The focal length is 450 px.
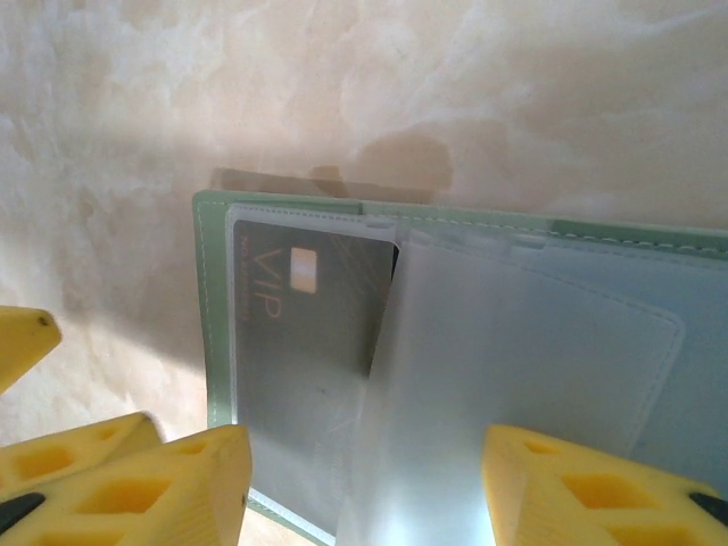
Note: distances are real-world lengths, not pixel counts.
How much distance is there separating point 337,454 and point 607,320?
0.08 meters

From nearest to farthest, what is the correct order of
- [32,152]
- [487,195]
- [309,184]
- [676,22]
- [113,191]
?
[676,22]
[487,195]
[309,184]
[113,191]
[32,152]

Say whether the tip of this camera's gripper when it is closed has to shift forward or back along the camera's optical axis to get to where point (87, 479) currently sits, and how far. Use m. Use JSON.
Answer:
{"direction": "back", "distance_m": 0.024}

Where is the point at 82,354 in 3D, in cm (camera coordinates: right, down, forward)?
(-13.7, 3.7, 21.5)

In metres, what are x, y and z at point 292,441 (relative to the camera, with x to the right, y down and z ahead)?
(-0.020, 0.047, 0.128)

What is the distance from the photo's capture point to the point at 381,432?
10.7 centimetres

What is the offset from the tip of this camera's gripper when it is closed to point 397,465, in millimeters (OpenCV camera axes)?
(7, 9, 13)

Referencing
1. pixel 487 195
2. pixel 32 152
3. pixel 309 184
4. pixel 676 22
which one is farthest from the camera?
pixel 32 152

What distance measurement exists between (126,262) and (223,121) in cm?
8.0

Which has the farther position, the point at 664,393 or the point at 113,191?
the point at 113,191

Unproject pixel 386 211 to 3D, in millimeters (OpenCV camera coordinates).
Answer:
(5, -16, 105)

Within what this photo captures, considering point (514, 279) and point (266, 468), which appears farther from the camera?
point (266, 468)

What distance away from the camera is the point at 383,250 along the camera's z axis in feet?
0.33

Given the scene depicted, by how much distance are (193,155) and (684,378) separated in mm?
144

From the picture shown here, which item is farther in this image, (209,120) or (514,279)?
(209,120)

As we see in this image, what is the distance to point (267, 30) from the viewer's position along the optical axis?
12.2cm

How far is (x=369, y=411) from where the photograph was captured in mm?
110

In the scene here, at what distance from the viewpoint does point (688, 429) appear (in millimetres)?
78

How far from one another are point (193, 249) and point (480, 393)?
0.354ft

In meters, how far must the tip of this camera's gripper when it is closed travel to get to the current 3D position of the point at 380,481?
0.02

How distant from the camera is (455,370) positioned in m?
0.10

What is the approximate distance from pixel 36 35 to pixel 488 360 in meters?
0.23

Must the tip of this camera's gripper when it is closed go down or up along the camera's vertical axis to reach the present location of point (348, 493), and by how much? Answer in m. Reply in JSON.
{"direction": "down", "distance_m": 0.022}

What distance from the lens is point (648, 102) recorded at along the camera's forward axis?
77mm

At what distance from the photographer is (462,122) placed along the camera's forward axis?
96 mm

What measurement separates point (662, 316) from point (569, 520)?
40 millimetres

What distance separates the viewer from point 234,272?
0.13 metres
